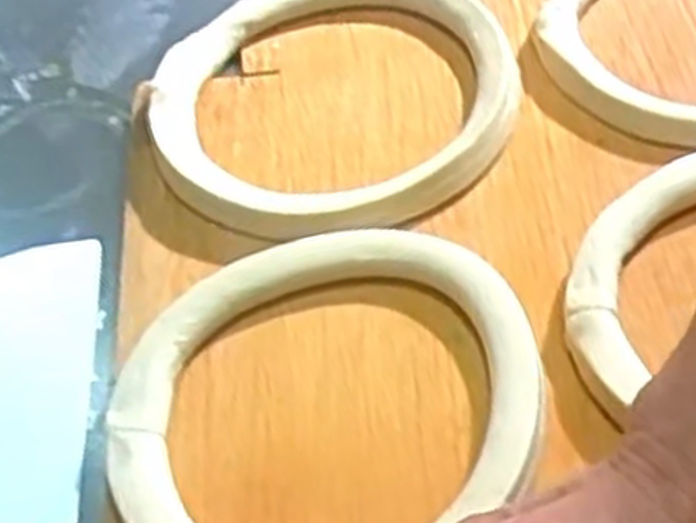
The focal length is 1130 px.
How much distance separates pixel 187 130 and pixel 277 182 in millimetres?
54

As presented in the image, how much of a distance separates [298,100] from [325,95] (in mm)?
14

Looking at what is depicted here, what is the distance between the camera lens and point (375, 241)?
49.2 centimetres

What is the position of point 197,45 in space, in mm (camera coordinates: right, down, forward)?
(-77, -112, 604)

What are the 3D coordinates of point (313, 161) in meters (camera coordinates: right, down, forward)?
(-0.015, -0.048, 0.554)

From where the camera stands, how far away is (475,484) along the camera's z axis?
40.7 cm

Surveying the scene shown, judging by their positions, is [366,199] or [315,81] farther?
[315,81]

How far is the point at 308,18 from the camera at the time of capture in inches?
24.51

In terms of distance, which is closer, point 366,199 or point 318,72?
point 366,199

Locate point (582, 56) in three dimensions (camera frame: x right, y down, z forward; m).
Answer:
(0.117, -0.102, 0.553)

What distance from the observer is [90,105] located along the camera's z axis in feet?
2.019

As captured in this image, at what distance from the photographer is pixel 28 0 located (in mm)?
694

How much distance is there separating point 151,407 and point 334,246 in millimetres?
103

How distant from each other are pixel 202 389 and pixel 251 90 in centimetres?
18.1

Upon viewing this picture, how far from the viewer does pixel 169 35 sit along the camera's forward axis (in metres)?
0.651

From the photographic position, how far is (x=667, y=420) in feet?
1.070

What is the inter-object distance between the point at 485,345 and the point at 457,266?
40 millimetres

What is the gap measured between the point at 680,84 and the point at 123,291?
0.289m

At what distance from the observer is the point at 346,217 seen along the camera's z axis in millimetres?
505

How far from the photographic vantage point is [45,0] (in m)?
0.684

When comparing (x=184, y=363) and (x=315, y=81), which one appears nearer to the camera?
(x=184, y=363)
